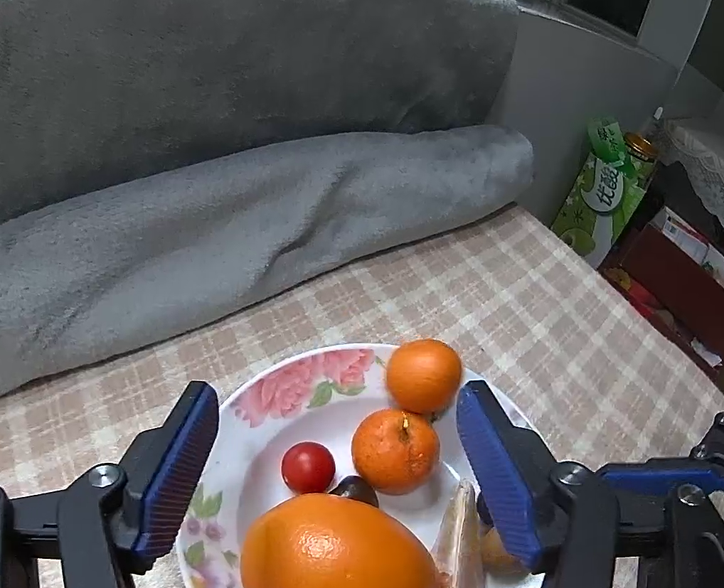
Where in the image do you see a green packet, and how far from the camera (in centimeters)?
(604,191), 62.4 centimeters

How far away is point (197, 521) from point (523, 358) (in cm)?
22.5

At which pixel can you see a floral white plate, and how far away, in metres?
[275,391], 0.199 metres

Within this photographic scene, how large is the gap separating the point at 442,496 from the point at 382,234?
0.591ft

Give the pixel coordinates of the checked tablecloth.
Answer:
(525, 299)

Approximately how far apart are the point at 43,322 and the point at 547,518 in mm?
224

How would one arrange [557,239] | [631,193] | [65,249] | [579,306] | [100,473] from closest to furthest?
1. [100,473]
2. [65,249]
3. [579,306]
4. [557,239]
5. [631,193]

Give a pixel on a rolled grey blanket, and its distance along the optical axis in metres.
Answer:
(133,241), 0.209 metres

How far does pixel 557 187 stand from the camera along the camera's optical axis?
2.158 ft

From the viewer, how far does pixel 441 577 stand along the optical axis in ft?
0.462

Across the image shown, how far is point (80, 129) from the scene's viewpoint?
0.175 metres

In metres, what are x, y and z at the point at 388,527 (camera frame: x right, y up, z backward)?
(0.010, -0.080, -0.136)

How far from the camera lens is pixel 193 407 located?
0.315ft

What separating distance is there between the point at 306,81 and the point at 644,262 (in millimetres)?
675

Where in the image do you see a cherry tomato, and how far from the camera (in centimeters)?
(309, 467), 18.1 centimeters

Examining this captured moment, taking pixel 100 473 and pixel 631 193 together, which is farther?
pixel 631 193

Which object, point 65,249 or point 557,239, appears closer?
point 65,249

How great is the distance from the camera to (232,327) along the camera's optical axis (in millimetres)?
253

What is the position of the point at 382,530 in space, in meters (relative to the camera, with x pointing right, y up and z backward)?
(0.008, -0.080, -0.133)

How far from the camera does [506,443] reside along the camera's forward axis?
0.090 metres

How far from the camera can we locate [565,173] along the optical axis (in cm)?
64.7

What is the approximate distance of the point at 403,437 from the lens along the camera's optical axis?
18.7 cm
